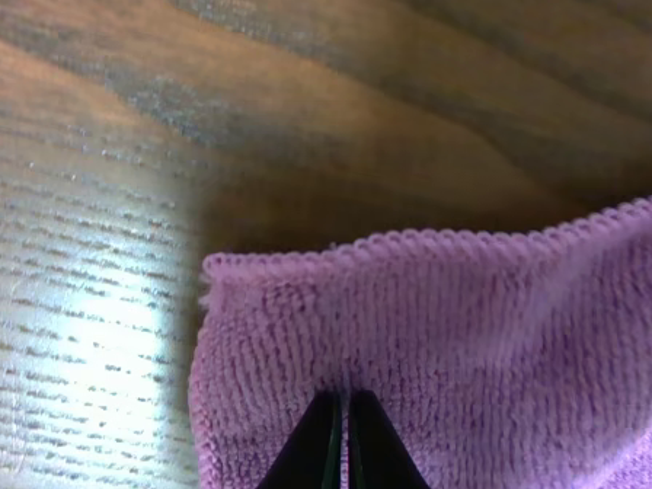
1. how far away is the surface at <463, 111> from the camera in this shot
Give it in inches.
3.4 inches.
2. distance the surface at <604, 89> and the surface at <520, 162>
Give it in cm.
2.1 centimetres.
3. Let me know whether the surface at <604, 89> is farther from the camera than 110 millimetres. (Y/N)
N.
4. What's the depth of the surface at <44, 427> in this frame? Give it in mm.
93 millimetres.
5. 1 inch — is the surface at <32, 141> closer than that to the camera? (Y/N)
N.
